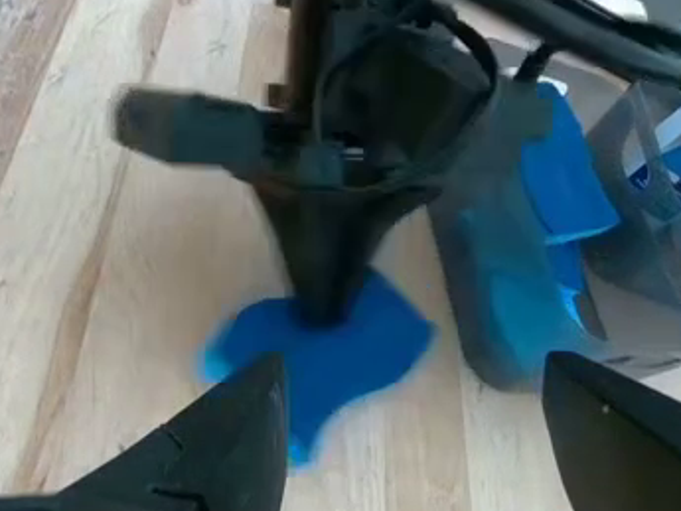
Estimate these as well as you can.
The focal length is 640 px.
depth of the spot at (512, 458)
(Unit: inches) 12.8 in
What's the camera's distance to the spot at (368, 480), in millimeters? 282 mm
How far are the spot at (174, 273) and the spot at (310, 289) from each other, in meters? 0.063 m
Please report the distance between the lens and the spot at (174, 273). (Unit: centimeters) 29.1 cm
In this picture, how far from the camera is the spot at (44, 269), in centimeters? 26.6 cm
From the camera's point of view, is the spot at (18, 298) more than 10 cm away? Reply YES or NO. YES
